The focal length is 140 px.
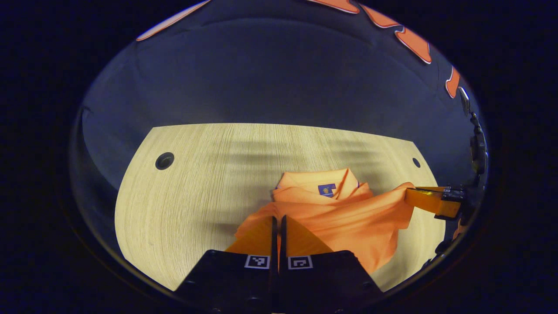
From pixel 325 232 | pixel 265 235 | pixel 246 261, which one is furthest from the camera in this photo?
pixel 325 232

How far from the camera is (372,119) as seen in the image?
37.6 cm

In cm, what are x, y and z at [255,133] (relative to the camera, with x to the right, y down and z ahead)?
(-6.4, -8.2, 36.4)

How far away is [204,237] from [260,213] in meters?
0.12

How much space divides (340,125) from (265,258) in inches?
17.64

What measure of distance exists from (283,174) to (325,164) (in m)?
0.11

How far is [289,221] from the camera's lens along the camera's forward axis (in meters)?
0.13

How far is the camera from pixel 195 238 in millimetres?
167

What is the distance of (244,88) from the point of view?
274 millimetres

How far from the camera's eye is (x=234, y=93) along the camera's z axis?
0.28 meters

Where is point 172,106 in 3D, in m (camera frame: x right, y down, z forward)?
(-0.283, -0.165, 0.263)

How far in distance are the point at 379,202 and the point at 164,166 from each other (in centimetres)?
46.7

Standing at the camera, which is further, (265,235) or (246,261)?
(265,235)

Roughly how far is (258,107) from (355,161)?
0.31 m

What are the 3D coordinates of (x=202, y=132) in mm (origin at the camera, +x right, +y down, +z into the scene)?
(-215, -88, 341)

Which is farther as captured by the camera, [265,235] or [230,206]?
[230,206]

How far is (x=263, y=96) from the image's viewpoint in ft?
0.99

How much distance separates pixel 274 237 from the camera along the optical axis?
0.10 m

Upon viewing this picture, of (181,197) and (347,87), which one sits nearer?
(181,197)

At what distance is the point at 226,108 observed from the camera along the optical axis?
12.55 inches

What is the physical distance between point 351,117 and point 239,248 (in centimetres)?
44.7

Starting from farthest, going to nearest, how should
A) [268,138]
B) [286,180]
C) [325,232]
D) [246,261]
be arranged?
[268,138]
[286,180]
[325,232]
[246,261]

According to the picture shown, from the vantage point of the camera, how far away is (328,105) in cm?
33.4
